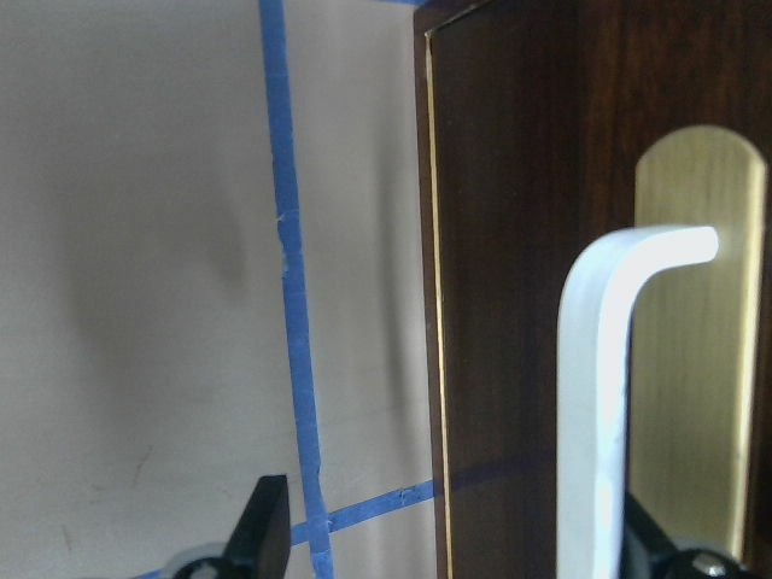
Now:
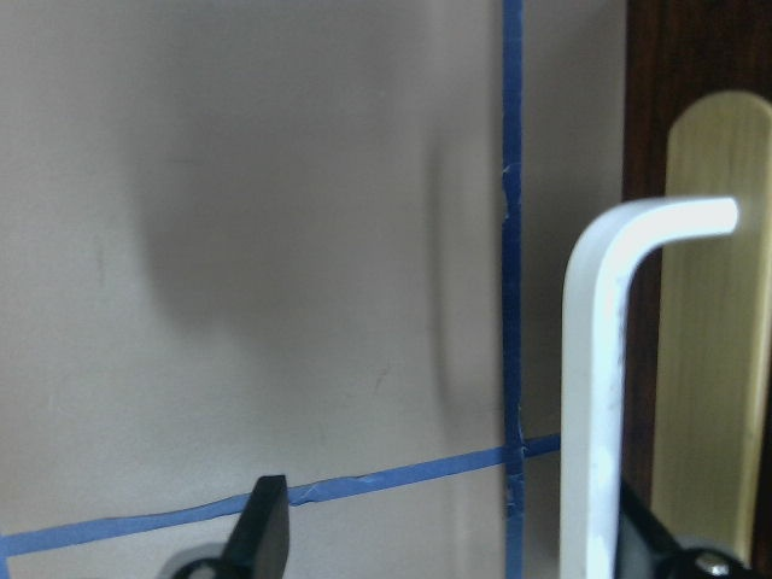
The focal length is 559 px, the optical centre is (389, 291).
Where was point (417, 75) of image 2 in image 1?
[161, 113]
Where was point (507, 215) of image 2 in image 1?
[286, 267]
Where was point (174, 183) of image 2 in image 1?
out of view
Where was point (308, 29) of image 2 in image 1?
[10, 59]
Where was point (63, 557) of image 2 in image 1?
out of view
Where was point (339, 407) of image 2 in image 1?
[88, 503]
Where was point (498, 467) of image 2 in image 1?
[302, 546]
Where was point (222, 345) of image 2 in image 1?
out of view
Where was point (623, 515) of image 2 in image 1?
on the gripper
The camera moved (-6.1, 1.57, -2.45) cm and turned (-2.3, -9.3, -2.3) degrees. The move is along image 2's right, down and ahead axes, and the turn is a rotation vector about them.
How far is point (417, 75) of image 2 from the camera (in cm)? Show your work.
Match in image 1: (161, 113)
Lens distortion: small
Without the rotation = (161, 113) rotated by (2.3, 9.3, 2.3) degrees = (266, 91)
Parallax in x = 266 − 417 = -151 px
Pixels from centre = 266 − 389 = -123 px
Depth = (focal length × move right − pixels from centre × move ahead) / parallax = (559 × (-6.1) − (-123) × (-2.45)) / (-151) = (-3409.9 − 301.35) / (-151) = -3711.25 / (-151) = 24.6 cm
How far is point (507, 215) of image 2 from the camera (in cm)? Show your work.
Match in image 1: (286, 267)
Lens distortion: small
Without the rotation = (286, 267) rotated by (2.3, 9.3, 2.3) degrees = (379, 243)
Parallax in x = 379 − 507 = -128 px
Pixels from centre = 379 − 389 = -10 px
Depth = (focal length × move right − pixels from centre × move ahead) / parallax = (559 × (-6.1) − (-10) × (-2.45)) / (-128) = (-3409.9 − 24.5) / (-128) = -3434.4 / (-128) = 26.8 cm
